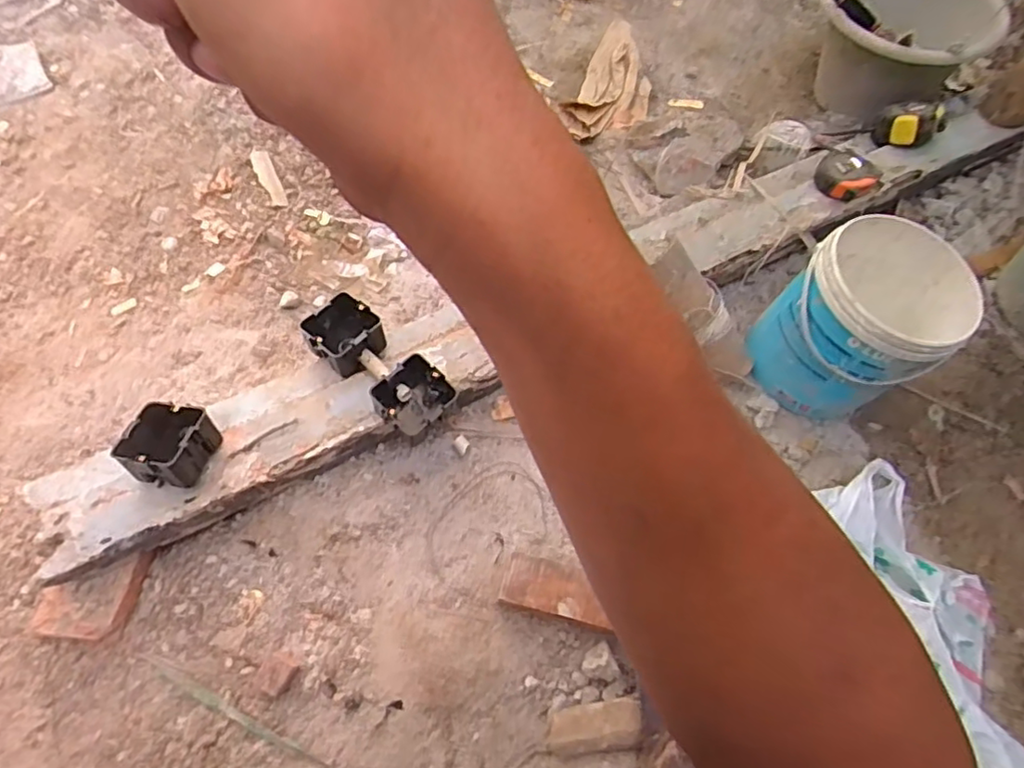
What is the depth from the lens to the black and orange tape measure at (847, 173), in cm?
85.0
